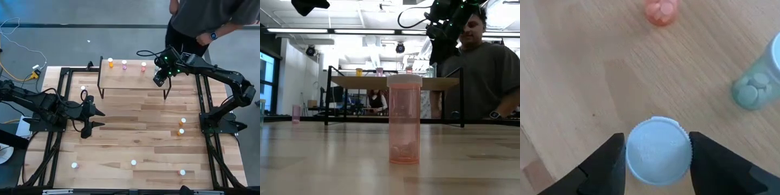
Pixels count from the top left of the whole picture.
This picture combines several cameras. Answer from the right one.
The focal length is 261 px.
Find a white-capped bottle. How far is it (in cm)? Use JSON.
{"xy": [658, 151], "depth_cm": 9.9}
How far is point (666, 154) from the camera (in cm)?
9.9
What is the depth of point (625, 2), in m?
0.179
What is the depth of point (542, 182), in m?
0.299
